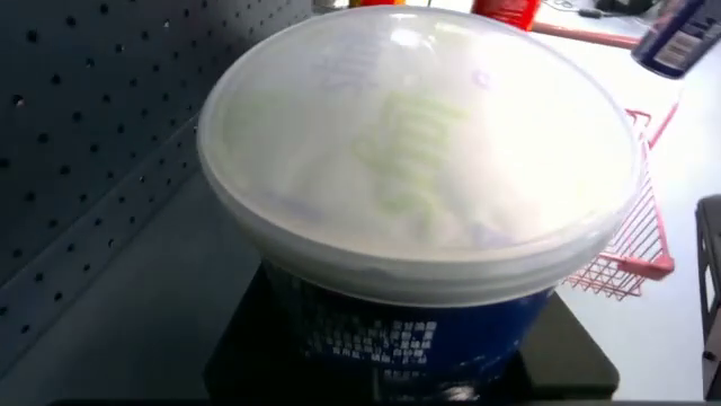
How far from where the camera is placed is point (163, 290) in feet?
0.90

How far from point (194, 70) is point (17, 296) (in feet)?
0.74

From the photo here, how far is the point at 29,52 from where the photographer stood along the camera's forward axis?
207 mm

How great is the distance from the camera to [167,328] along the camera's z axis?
0.25 m

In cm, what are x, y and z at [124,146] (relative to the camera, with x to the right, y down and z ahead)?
(-18.0, -5.1, 27.9)

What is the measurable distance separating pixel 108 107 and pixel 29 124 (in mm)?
55

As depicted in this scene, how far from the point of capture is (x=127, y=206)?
0.29 meters

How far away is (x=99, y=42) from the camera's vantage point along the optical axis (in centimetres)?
24.5

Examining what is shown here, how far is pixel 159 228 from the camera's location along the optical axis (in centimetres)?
31.4

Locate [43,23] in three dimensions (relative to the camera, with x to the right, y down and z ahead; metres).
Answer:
(-0.183, -0.110, 0.211)

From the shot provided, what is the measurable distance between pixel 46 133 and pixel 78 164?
0.03 meters

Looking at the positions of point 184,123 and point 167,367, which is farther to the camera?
point 184,123

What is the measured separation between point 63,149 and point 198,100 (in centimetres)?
14.1

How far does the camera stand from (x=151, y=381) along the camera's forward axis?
0.23 meters

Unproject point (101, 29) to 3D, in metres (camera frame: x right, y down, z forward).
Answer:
(-0.174, -0.123, 0.245)

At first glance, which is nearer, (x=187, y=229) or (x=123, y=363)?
(x=123, y=363)

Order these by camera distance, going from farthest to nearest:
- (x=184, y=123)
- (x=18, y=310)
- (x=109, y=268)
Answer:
(x=184, y=123) → (x=109, y=268) → (x=18, y=310)

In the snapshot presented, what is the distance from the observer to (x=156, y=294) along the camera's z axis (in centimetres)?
27.0

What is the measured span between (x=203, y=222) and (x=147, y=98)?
0.361 feet

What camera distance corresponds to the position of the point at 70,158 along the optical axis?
241 millimetres

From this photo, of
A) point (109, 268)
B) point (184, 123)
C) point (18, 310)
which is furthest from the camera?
point (184, 123)

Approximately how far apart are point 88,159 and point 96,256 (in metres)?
0.07

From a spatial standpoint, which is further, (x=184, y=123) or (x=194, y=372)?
(x=184, y=123)
